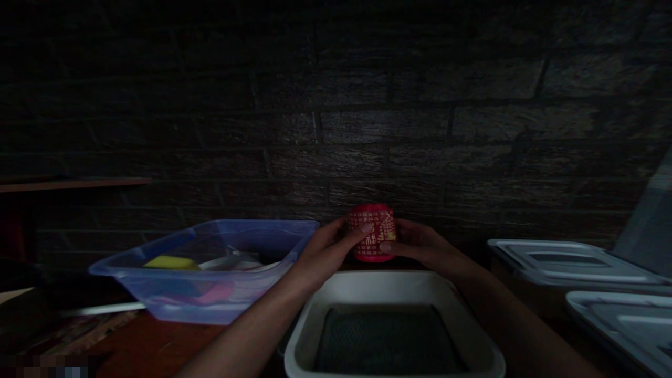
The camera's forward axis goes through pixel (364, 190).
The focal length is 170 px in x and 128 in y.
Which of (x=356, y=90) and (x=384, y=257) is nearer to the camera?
(x=384, y=257)

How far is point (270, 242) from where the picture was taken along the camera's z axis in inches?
19.17

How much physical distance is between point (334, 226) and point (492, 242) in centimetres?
41.1

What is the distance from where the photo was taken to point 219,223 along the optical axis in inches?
18.41

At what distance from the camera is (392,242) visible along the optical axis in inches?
8.95

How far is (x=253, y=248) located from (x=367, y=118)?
571mm

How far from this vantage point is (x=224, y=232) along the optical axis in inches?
18.72

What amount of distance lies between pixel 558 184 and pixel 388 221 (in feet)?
1.575

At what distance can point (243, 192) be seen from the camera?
475 mm

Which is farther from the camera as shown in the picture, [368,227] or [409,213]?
[409,213]

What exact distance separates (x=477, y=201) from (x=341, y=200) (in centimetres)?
36.4

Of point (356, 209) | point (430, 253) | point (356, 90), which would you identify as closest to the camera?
point (430, 253)

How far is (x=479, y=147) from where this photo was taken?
0.392 m

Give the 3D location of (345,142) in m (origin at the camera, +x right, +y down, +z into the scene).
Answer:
(-0.046, -0.157, 0.412)

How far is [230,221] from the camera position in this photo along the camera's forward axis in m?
0.469

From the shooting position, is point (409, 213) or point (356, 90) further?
point (409, 213)

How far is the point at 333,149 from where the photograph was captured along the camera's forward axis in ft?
1.376

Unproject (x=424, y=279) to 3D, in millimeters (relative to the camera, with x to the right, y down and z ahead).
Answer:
(112, 218, 306)

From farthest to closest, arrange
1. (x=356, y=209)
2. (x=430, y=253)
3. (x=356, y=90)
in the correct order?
(x=356, y=90)
(x=356, y=209)
(x=430, y=253)

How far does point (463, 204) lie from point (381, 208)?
0.299 meters

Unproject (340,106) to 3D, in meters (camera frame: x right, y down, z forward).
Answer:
(-0.055, -0.258, 0.386)

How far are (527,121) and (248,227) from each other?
776 millimetres

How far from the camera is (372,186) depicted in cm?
44.1
